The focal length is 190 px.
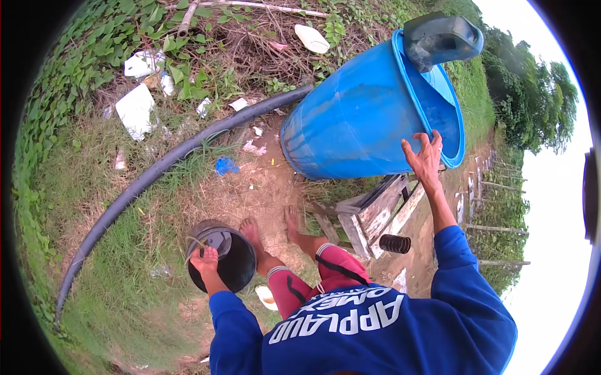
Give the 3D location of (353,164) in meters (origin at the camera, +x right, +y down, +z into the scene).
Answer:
(0.231, -0.150, 0.884)

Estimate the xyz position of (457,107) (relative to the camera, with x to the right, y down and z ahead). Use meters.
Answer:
(0.757, -0.437, 0.646)

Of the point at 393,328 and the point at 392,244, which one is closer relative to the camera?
the point at 393,328

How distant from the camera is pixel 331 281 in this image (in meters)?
0.603

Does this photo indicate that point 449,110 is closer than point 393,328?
No

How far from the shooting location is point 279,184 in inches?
48.46

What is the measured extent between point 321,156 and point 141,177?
36.41 inches

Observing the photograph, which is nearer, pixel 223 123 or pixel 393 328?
pixel 393 328

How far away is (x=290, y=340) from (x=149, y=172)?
940 millimetres

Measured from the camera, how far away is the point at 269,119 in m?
1.154

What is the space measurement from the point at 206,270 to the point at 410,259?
3.086 meters

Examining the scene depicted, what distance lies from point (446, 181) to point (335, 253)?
4009mm

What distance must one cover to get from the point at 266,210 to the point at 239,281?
0.493m

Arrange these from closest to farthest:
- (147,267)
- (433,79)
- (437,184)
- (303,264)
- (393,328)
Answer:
(393,328)
(437,184)
(433,79)
(147,267)
(303,264)

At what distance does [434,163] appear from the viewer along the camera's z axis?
0.402 metres

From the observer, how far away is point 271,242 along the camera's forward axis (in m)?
1.200

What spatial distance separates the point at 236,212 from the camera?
1.082 meters

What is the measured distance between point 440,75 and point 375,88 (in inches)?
18.52

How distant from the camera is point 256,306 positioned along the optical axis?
1183mm

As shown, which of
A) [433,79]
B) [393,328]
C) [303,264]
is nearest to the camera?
[393,328]

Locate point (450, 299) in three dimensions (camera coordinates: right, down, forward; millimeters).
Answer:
(206, 146, 183)

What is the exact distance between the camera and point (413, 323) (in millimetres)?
179

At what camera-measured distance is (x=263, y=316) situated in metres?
1.220
